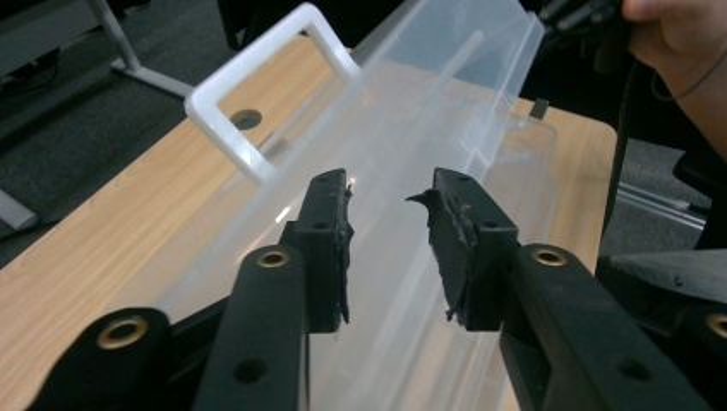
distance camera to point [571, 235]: 17.6 inches.
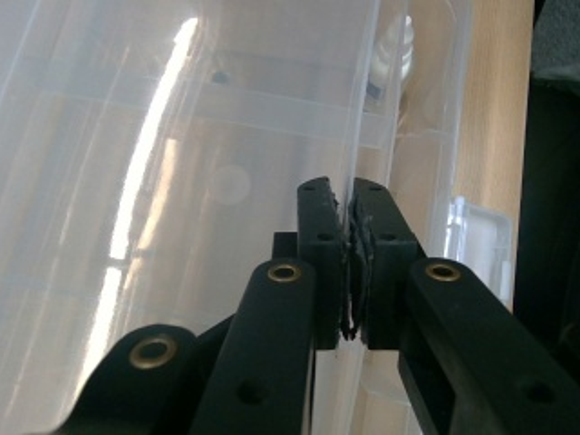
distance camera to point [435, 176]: 7.3 inches.
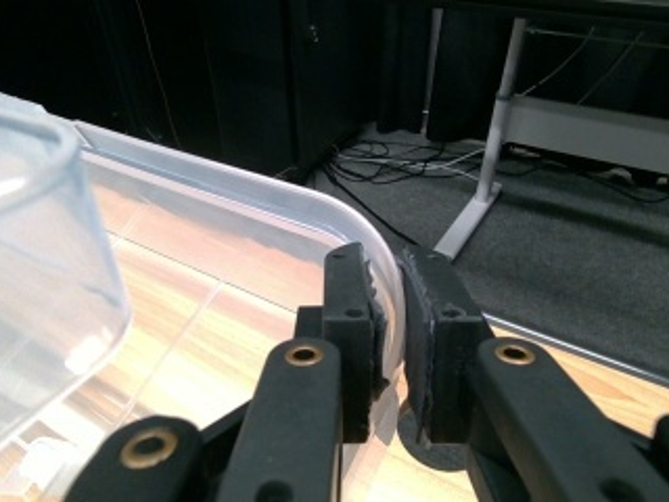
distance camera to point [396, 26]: 68.0 inches.
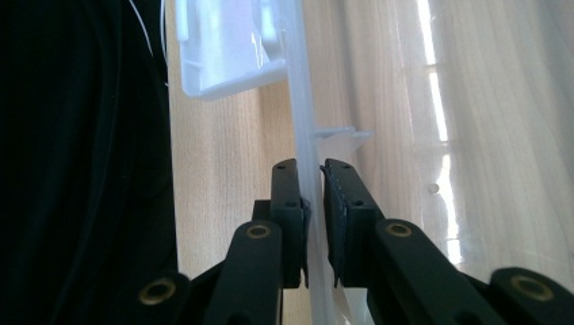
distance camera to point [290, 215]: 2.7 inches.
